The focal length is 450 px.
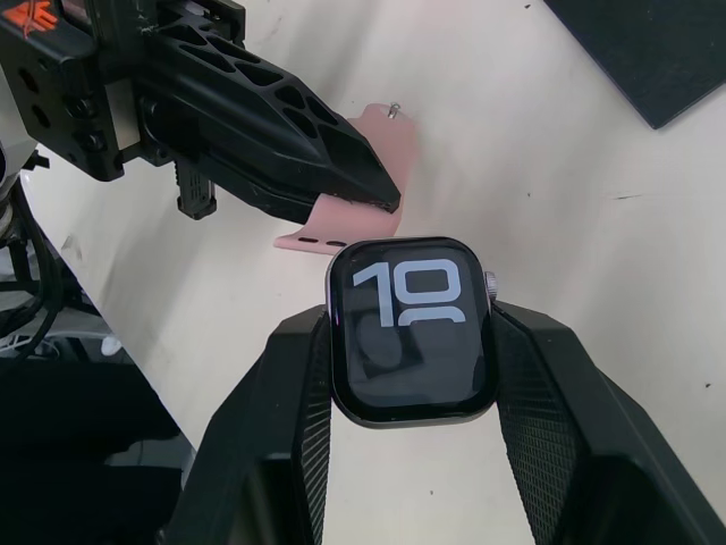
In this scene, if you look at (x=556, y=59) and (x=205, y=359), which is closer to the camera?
(x=556, y=59)

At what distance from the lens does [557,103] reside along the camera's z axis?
164mm

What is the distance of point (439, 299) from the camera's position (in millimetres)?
97

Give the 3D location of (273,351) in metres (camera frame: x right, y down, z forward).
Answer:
(-0.015, 0.014, 0.076)

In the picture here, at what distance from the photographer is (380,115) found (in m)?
0.147

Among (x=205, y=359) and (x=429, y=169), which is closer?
(x=429, y=169)

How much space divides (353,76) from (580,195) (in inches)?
5.00

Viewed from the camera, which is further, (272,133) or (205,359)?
(205,359)

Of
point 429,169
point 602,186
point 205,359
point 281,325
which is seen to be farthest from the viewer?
point 205,359

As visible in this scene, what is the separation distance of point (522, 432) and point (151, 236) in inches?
11.64

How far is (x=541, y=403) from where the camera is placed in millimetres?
69

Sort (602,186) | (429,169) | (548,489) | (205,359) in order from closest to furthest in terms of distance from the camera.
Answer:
1. (548,489)
2. (602,186)
3. (429,169)
4. (205,359)

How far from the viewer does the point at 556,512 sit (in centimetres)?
6.5

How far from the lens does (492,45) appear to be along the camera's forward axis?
181 millimetres

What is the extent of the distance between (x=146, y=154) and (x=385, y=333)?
8.8cm

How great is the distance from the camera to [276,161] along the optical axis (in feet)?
0.365

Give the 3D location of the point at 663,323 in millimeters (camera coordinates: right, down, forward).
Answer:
(92, 16, 137)

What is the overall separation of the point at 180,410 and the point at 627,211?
0.255 m

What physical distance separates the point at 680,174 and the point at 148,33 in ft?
0.519

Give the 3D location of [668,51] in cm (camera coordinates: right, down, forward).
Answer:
(9.8, -7.1, 14.4)

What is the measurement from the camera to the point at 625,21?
0.499 ft

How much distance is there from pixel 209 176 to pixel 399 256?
59 millimetres

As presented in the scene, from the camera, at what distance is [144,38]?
0.109m
